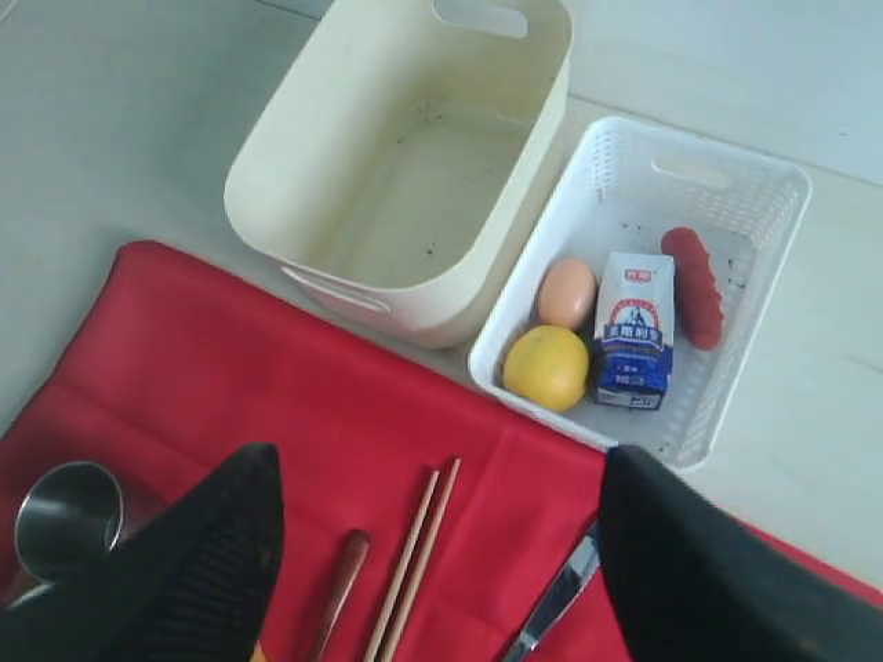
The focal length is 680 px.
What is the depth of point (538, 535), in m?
0.455
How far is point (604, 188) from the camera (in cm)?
53.5
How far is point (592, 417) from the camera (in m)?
0.479
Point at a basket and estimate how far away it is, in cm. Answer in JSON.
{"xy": [639, 179], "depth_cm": 51.2}
